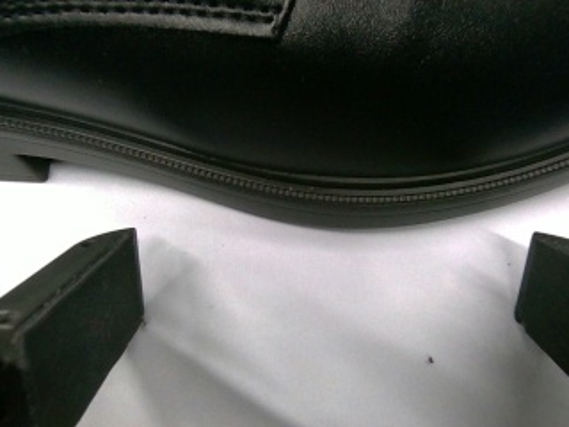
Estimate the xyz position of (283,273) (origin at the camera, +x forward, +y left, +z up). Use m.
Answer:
(0.112, 0.000, -0.017)

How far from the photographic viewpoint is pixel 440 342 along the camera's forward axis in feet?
0.34

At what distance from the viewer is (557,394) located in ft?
0.33

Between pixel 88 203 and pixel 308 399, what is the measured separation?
0.09 metres

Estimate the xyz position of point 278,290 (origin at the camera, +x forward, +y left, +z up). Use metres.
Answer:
(0.111, 0.002, -0.022)

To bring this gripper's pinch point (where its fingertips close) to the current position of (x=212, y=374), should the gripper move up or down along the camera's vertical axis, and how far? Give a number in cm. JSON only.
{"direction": "down", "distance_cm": 3.7}

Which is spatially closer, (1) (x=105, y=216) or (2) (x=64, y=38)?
(2) (x=64, y=38)

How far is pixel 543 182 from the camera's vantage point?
96mm

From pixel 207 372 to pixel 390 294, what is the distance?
0.180 feet

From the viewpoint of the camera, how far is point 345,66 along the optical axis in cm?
7.4

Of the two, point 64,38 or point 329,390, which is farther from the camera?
point 329,390

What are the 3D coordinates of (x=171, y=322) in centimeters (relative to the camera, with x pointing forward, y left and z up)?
(10.9, 3.2, -3.1)

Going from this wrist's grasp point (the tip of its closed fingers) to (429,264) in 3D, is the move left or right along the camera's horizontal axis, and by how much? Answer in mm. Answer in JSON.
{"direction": "right", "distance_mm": 32}

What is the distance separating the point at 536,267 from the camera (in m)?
0.08

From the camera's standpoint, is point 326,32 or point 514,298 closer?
point 326,32

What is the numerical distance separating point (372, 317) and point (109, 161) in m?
0.08

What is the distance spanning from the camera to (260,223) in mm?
117

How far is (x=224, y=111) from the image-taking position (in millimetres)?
80

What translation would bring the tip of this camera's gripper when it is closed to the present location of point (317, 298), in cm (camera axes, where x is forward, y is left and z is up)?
(-0.3, 0.1, -1.8)

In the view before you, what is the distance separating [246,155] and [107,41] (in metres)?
0.04

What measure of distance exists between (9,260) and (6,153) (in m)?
0.04

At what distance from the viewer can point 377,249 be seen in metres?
0.11

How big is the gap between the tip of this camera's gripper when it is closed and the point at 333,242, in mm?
6

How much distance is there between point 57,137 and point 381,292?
0.301 feet

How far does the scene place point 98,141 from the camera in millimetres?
91
